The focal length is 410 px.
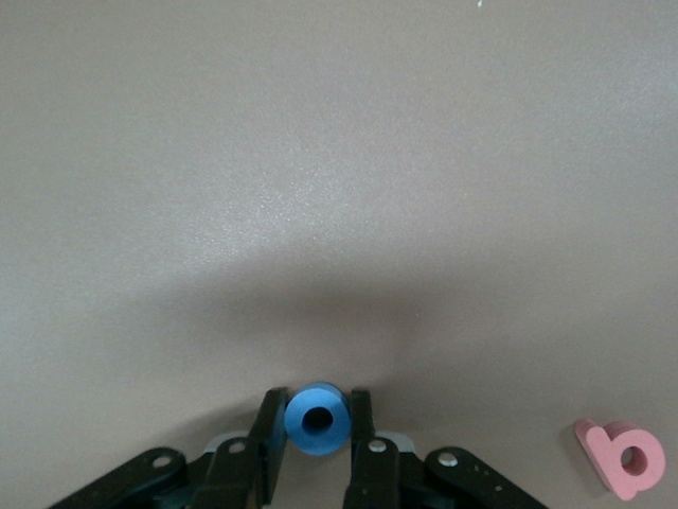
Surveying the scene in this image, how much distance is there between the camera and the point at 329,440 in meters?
0.147

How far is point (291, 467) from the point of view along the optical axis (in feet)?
0.524

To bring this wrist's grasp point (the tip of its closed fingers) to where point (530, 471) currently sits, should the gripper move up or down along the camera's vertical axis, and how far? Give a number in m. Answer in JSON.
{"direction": "down", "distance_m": 0.023}

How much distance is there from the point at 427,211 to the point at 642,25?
114 mm

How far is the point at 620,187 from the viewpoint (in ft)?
0.537

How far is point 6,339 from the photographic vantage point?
0.154m

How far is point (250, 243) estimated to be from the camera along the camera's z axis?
0.158 m

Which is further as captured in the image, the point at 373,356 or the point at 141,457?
the point at 373,356

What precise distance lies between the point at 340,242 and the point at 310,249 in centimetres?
1.2

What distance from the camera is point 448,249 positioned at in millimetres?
161

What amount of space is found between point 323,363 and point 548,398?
0.300 feet

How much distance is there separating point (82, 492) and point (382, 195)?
12.8cm

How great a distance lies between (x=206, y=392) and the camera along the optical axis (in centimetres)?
15.8

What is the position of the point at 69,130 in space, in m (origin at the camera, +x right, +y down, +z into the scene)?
(-0.104, -0.049, 0.154)

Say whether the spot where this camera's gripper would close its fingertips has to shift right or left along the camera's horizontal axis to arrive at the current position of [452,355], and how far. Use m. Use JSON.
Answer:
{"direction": "right", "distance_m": 0.054}

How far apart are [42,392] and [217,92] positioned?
0.132 meters

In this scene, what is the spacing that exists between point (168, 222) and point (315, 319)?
6.7cm

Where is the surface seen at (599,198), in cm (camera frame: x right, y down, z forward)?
(10.3, -2.4, 16.3)

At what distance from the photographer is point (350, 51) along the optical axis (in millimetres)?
158

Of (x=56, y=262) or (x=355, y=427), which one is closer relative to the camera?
(x=355, y=427)

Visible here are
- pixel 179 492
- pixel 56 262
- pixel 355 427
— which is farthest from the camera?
pixel 56 262

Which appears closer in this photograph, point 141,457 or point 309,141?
point 141,457

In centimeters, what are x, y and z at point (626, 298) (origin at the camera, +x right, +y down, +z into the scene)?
(11.5, 1.6, 16.5)

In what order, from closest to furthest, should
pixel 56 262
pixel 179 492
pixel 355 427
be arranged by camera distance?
1. pixel 179 492
2. pixel 355 427
3. pixel 56 262

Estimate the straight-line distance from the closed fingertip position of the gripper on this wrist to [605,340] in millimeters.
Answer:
120

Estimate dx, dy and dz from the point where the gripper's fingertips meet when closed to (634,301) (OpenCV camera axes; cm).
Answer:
(12.8, -4.5, 0.0)

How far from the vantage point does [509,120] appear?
16.1 cm
